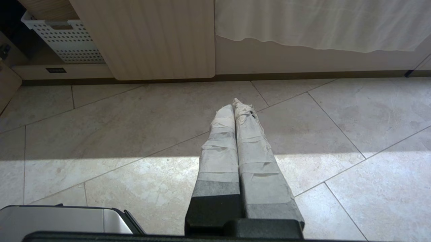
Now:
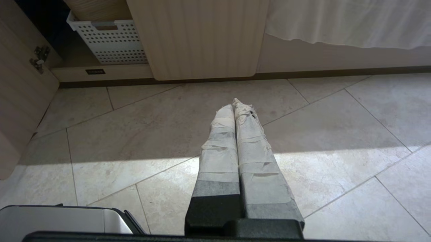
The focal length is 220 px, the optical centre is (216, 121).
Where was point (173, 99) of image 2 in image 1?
[133, 99]
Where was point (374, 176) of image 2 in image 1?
[323, 182]
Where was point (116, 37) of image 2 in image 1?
[74, 37]
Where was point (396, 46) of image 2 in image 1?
[354, 50]
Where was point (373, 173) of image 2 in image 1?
[323, 179]
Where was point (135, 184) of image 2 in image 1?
[83, 182]
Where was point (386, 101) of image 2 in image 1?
[348, 105]
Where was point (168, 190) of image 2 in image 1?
[114, 189]
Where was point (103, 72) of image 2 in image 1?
[64, 71]
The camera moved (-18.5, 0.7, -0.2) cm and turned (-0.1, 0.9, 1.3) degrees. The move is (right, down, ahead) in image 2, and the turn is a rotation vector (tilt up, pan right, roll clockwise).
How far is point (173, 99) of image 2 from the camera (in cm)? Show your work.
Match in image 1: (133, 99)
Lens distortion: small
Without the rotation = (133, 99) rotated by (0.1, -0.9, -1.3) degrees = (129, 100)
Parallax in x = 129 − 173 = -44 px
Pixels from centre = 129 − 216 = -87 px
Depth = (focal length × move right − pixels from centre × move ahead) ÷ parallax = (220 × (-18.5) − (-87) × (-0.2)) ÷ (-44) = (-4070 − 17.4) ÷ (-44) = -4087.4 ÷ (-44) = 92.9 cm
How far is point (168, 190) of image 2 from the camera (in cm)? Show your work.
Match in image 1: (114, 189)
Lens distortion: small
Without the rotation = (114, 189) rotated by (0.1, -0.9, -1.3) degrees = (111, 191)
Parallax in x = 111 − 168 = -57 px
Pixels from centre = 111 − 216 = -105 px
Depth = (focal length × move right − pixels from centre × move ahead) ÷ parallax = (220 × (-18.5) − (-105) × (-0.2)) ÷ (-57) = (-4070 − 21) ÷ (-57) = -4091 ÷ (-57) = 71.8 cm
